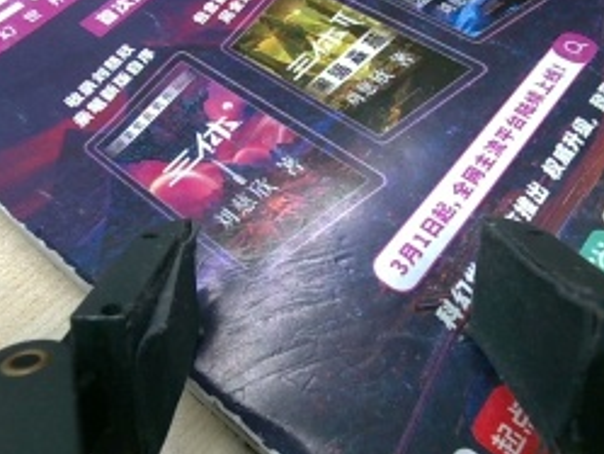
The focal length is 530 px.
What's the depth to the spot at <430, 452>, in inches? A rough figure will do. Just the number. 3
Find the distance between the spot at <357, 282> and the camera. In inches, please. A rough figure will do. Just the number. 4
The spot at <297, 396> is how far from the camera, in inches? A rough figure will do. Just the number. 4
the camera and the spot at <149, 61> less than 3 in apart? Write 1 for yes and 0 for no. 0
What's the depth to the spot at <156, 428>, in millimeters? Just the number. 74
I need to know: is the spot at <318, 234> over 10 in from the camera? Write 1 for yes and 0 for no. 0
